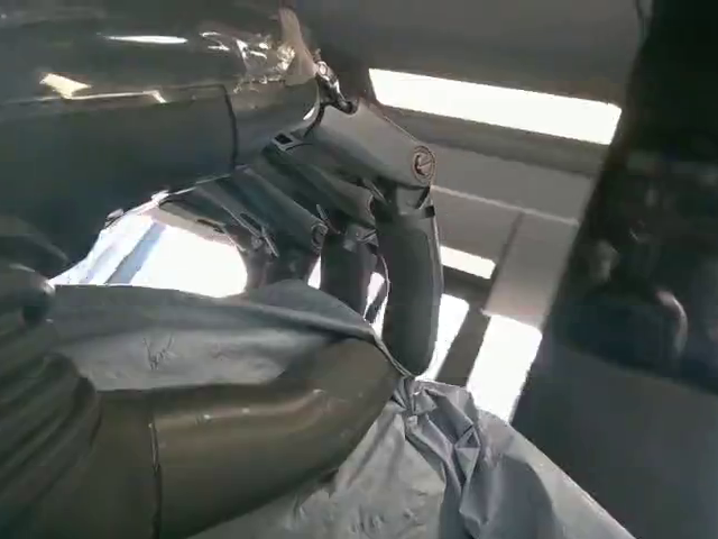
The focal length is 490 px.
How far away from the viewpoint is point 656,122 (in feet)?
1.275

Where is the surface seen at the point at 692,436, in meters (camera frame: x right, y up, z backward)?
(0.193, -0.096, -0.268)

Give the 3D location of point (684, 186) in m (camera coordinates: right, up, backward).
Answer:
(0.246, 0.062, -0.352)

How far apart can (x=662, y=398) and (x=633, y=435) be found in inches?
1.17

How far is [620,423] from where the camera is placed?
0.930ft

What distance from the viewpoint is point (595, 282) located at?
335mm

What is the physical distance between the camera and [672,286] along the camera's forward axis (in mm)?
317

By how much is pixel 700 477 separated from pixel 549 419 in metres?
0.084

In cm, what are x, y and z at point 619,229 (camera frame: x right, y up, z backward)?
(19.4, 3.0, -35.0)

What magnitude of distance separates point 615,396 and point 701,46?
0.339 metres

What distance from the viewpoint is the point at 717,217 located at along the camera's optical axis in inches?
13.07

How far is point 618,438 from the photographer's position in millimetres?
280

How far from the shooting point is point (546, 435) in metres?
0.293

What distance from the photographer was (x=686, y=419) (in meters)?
0.274

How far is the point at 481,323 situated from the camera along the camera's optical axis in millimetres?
2184

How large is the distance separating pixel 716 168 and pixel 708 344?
145 mm

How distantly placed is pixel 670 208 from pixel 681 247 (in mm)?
35

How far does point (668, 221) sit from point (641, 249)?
31mm
